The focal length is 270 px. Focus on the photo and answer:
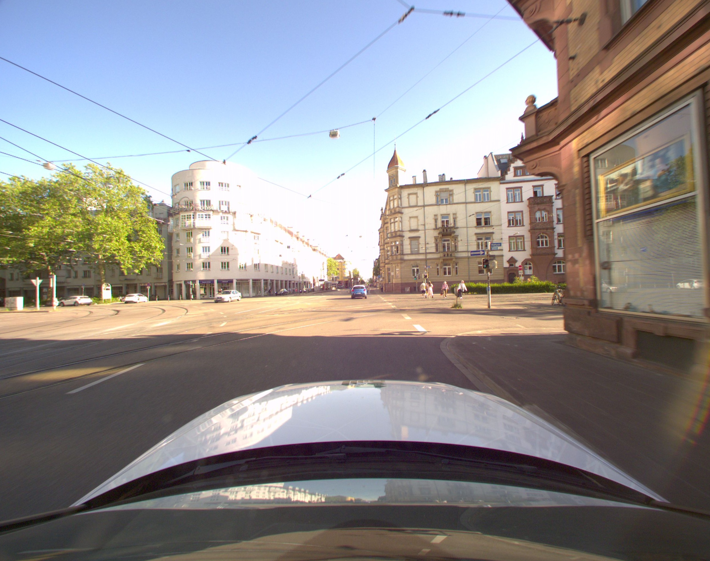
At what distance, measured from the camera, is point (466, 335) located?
766cm

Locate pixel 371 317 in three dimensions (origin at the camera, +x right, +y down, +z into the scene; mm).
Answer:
(512, 1756, 12430)

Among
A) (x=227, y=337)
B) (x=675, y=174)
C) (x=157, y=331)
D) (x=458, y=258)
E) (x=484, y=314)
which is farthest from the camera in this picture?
(x=458, y=258)

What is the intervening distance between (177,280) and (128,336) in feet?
152

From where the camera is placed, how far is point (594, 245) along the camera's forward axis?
529 cm

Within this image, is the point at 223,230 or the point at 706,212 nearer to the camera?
the point at 706,212

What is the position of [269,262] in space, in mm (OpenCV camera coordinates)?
(-19374, -3430, 56735)

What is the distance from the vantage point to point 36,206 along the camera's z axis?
124ft

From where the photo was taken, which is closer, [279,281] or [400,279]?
[400,279]

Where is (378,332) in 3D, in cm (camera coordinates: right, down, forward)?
(60, 169, 841)

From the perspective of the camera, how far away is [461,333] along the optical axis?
8.35 metres

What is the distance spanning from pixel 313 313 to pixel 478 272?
46041mm

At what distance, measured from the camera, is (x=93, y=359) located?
588 cm

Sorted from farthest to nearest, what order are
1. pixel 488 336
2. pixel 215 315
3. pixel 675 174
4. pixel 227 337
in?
pixel 215 315 > pixel 227 337 > pixel 488 336 > pixel 675 174

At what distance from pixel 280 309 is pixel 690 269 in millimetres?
18057

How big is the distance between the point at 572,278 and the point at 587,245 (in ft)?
2.61

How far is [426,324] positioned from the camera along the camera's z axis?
32.7ft

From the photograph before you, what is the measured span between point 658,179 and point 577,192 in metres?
1.52

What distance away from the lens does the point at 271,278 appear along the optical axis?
189 feet

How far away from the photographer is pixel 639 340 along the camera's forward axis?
14.7ft

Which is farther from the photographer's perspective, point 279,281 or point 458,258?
point 279,281

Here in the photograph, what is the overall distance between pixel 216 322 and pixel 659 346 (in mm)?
14097

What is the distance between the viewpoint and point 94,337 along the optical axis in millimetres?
9066
